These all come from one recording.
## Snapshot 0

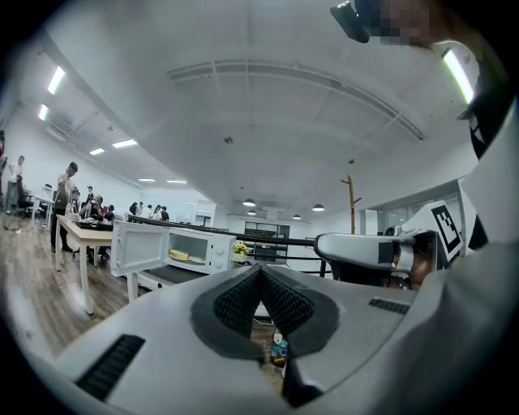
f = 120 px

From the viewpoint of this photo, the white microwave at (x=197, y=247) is ninety-one centimetres away.
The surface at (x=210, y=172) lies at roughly three hundred ninety centimetres from the camera.
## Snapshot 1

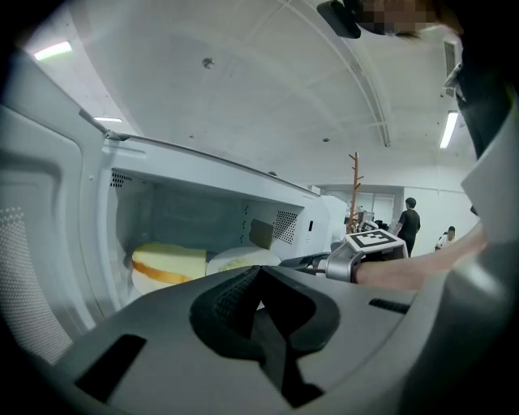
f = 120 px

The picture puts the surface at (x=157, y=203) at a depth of twenty-eight centimetres.
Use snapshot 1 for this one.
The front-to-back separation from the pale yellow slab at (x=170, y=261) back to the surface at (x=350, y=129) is two hundred forty-five centimetres.
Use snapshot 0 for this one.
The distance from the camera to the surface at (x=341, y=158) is three hundred twelve centimetres.
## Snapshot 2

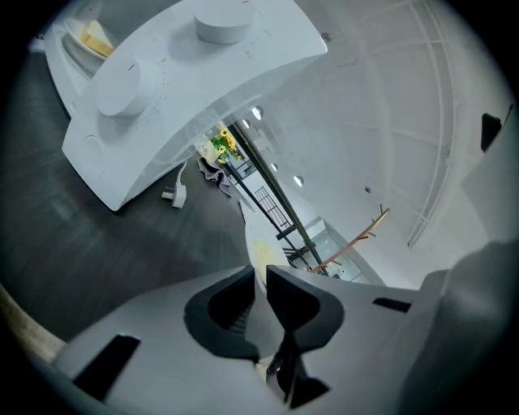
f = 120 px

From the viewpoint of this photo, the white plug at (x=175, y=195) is seventeen centimetres away.
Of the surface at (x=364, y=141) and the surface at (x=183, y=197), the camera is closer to the surface at (x=183, y=197).
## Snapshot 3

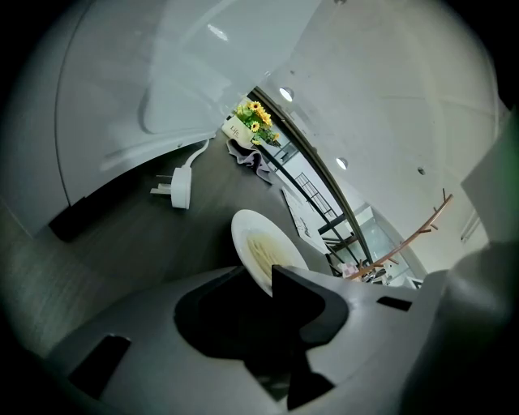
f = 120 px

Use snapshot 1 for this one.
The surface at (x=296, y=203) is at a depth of twenty-one centimetres.
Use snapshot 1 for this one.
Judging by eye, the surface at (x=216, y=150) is four hundred fifty-nine centimetres from the camera.
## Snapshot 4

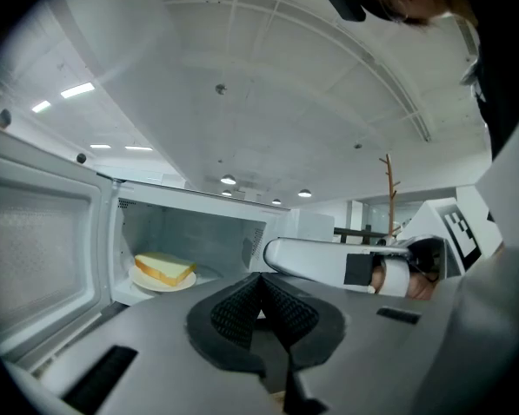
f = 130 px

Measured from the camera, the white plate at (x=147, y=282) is nineteen centimetres away.
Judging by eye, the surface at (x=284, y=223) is twenty-five centimetres from the camera.
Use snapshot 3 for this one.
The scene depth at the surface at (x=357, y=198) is three hundred ninety-eight centimetres.
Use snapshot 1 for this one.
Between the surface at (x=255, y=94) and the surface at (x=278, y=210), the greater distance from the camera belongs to the surface at (x=255, y=94).
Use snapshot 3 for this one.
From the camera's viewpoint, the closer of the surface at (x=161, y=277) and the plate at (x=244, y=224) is the surface at (x=161, y=277).
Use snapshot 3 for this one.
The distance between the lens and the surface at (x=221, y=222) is fifteen centimetres.
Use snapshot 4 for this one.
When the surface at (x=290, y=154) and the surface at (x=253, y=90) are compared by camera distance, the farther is the surface at (x=290, y=154).
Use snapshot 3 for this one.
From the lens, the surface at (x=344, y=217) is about ninety-nine centimetres away.
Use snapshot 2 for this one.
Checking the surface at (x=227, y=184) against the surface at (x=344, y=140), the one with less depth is the surface at (x=227, y=184).
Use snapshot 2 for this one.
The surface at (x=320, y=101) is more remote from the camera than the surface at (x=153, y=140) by two hundred eighteen centimetres.
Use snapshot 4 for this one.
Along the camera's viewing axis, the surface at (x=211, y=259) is forty-three centimetres out.
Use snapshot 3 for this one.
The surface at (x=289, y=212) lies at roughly thirty-eight centimetres from the camera.
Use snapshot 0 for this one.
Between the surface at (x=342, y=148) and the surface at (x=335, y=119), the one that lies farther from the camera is the surface at (x=342, y=148).
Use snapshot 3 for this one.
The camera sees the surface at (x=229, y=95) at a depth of fourteen centimetres.
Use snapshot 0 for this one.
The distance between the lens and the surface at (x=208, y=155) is three hundred thirty-nine centimetres.
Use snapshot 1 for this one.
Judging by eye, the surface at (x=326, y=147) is three hundred fifty-four centimetres from the camera.
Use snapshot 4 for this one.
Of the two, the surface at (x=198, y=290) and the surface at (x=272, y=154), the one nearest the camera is the surface at (x=198, y=290).
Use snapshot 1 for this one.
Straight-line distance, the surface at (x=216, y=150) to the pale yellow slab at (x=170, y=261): five hundred twenty-six centimetres.
